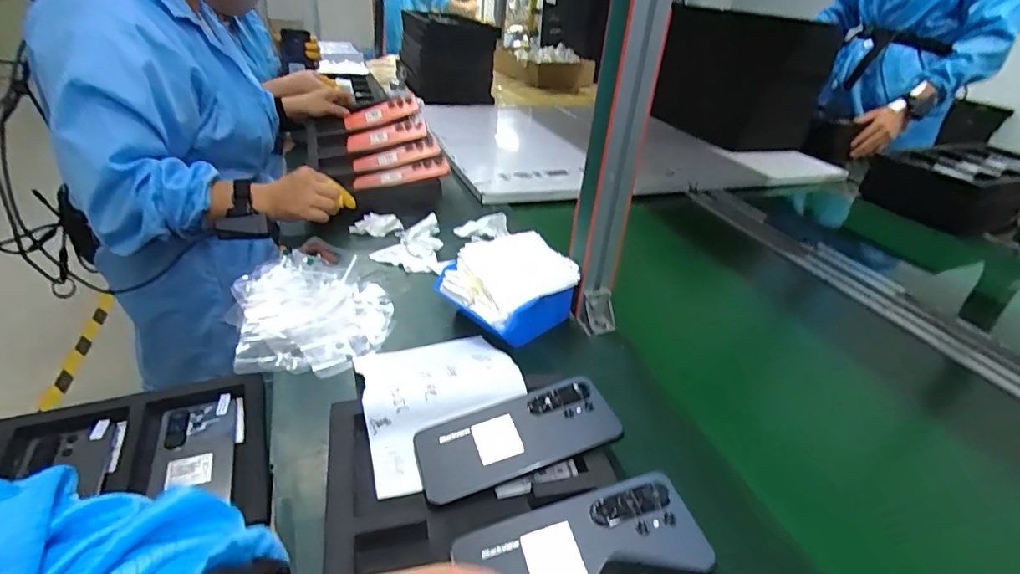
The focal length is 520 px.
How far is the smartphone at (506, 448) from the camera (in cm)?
44.0
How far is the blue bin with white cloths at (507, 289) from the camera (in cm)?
61.8
